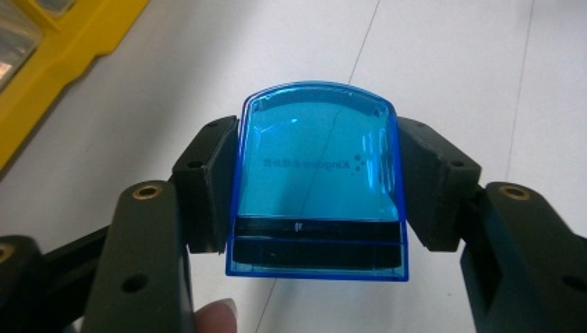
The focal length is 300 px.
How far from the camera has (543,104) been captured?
16.6cm

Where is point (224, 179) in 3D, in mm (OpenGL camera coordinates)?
(-20, -4, -89)

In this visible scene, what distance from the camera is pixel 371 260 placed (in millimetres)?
87

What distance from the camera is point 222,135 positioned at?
0.094 metres

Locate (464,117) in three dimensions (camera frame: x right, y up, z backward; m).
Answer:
(0.094, 0.027, -0.165)

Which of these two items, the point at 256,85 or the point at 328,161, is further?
the point at 256,85

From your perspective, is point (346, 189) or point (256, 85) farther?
point (256, 85)

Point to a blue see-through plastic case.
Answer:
[319,172]

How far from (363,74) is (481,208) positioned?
0.119 metres

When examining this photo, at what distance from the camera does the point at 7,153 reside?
15.0 centimetres

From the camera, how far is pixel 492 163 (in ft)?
0.509

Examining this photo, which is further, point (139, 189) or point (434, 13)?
point (434, 13)

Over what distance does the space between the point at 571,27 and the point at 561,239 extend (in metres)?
0.196

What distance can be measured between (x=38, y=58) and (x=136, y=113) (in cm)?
5.2

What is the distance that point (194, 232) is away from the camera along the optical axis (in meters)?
0.084

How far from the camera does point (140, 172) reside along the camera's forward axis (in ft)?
0.521

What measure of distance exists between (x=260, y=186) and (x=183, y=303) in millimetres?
46

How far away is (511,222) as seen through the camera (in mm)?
65
